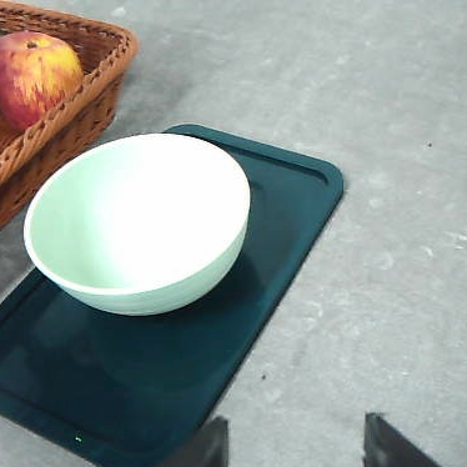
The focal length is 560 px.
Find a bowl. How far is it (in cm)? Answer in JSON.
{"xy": [135, 227], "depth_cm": 38.7}
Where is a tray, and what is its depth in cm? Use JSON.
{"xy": [117, 387], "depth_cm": 33.6}
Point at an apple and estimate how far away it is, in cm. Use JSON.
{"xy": [35, 68], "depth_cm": 41.5}
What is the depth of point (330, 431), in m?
0.318
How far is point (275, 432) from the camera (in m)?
0.319
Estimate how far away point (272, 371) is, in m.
0.341
